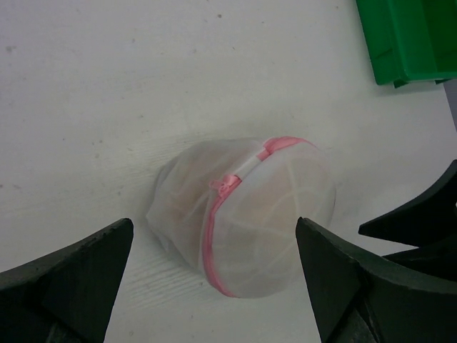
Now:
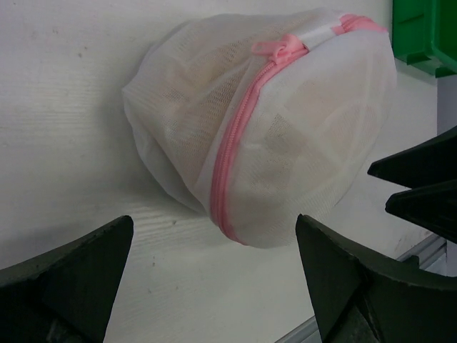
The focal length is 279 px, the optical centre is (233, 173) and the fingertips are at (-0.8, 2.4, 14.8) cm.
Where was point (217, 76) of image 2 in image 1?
[196, 198]
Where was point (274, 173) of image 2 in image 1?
[241, 256]
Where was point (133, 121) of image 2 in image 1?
[156, 232]
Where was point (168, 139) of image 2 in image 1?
[175, 244]
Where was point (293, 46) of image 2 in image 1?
[230, 182]
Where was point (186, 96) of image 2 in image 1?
[181, 214]
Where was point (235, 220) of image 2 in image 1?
[227, 286]
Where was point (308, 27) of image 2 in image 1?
[240, 162]
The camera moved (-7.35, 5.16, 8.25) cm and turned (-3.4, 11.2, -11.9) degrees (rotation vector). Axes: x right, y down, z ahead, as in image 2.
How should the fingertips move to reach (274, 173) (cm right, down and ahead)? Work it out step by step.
Same point in image 1: (241, 256)
Lens distortion: small
Corrected for the turn = (241, 256) rotated by (3.4, -11.2, 11.9) degrees = (171, 234)
Parallax in x = 171 - 274 = -103 px
Pixels from centre = 171 - 233 = -62 px
Depth = (focal length * move right - pixels from centre * move ahead) / parallax = (279 * (-7.35) - (-62) * 8.25) / (-103) = (-2050.65 - (-511.5)) / (-103) = -1539.15 / (-103) = 14.9 cm
Right of the camera = (x - centre x) * depth / focal length = (274 - 233) * 14.9 / 279 = 2.2 cm
Down from the camera = (y - centre y) * depth / focal length = (173 - 173) * 14.9 / 279 = 0.0 cm
From the fingertips = (right, down, depth) - fingertips = (2.2, 0.0, 14.9) - (-0.8, 2.4, 14.8) = (3.0, -2.4, 0.1) cm
Between the fingers? no
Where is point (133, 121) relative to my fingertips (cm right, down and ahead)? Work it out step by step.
Same point in image 1: (156, 232)
Lens distortion: small
Corrected for the turn = (156, 232) rotated by (3.4, -11.2, 11.9) degrees = (85, 195)
Parallax in y = 195 - 121 = 74 px
Pixels from centre = 195 - 173 = 22 px
Depth = (focal length * move down - pixels from centre * move ahead) / parallax = (279 * 5.16 - 22 * 8.25) / 74 = (1439.64 - 181.5) / 74 = 1258.14 / 74 = 17.0 cm
Right of the camera = (x - centre x) * depth / focal length = (133 - 233) * 17.0 / 279 = -6.1 cm
Down from the camera = (y - centre y) * depth / focal length = (121 - 173) * 17.0 / 279 = -3.2 cm
From the fingertips = (right, down, depth) - fingertips = (-6.1, -3.2, 17.0) - (-0.8, 2.4, 14.8) = (-5.3, -5.6, 2.2) cm
Between the fingers? no
